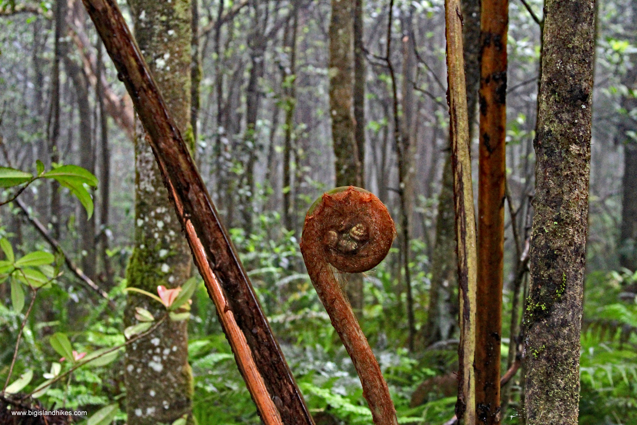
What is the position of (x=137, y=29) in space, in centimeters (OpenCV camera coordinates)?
(-80, -81, 222)

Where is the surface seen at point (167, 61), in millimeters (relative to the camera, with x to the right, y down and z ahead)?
(-666, -669, 2217)

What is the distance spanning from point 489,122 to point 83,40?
7217 mm

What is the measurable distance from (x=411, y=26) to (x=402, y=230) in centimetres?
217

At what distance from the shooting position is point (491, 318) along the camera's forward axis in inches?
25.5

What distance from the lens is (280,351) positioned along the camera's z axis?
0.58m

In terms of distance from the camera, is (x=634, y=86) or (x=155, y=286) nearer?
(x=155, y=286)

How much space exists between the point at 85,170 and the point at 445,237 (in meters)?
3.33

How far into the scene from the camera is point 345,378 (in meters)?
3.36

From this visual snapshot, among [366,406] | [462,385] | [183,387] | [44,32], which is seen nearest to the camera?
[462,385]

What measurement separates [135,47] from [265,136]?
12.0 meters

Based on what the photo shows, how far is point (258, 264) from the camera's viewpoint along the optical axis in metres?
8.38

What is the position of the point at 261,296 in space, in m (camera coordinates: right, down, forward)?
(-0.65, 0.96, 5.71)

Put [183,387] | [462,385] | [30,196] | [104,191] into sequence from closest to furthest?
[462,385], [183,387], [104,191], [30,196]

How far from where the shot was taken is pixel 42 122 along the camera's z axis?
10461mm

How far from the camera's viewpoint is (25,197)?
1089 cm

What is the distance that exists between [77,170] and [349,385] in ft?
8.23

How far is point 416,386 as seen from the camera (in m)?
3.58

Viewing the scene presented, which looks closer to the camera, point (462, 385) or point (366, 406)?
point (462, 385)

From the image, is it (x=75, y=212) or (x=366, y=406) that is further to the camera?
(x=75, y=212)

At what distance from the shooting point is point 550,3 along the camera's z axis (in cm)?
61

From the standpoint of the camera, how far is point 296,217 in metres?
9.06

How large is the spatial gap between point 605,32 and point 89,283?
12627mm
